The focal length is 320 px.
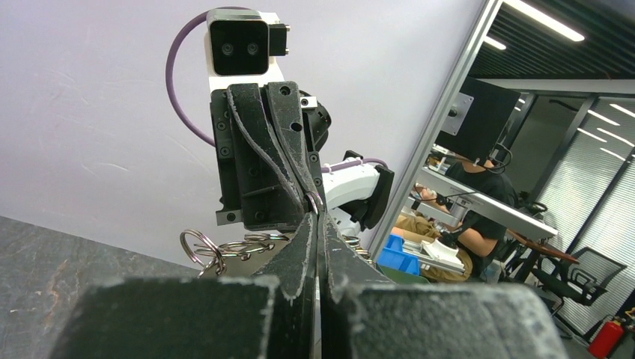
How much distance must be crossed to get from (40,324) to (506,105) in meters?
1.07

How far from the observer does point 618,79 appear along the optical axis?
3.85m

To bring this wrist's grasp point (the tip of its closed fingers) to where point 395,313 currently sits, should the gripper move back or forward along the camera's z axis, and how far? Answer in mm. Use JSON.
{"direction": "back", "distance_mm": 118}

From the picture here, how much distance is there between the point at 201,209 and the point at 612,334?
4.07 metres

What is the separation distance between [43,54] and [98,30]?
4.93 inches

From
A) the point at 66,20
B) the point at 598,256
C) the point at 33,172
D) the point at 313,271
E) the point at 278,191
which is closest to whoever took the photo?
the point at 313,271

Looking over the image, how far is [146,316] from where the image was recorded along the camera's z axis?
0.03 m

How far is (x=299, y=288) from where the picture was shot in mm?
67

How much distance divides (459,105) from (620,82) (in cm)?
440.2

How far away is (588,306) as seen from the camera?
3092 millimetres

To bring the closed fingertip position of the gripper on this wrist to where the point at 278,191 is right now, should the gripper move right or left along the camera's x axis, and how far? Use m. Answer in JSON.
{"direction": "left", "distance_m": 0.025}

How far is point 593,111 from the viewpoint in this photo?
4.07 m

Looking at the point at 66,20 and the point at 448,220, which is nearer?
the point at 66,20

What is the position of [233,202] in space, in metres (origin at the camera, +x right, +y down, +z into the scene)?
(-0.064, 0.016, 0.232)

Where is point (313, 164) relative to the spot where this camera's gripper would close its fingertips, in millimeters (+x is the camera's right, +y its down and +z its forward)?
(-5, -30, 94)

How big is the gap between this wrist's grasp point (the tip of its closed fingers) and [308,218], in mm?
16

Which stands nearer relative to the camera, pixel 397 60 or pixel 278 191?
pixel 278 191

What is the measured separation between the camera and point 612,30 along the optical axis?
3.08m

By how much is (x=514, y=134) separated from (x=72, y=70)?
5.34 metres

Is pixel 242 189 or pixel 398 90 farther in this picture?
pixel 398 90

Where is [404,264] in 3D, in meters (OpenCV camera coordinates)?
(0.269, 0.277, 1.061)

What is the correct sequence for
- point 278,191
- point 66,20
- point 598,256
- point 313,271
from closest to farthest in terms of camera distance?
point 313,271, point 278,191, point 66,20, point 598,256

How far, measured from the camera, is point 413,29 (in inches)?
28.68

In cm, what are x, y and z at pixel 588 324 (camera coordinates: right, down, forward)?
(271.5, 147.2, 326.7)

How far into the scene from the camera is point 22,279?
1.856ft

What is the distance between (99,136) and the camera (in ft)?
2.36

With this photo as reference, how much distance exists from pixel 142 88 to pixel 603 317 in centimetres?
435.1
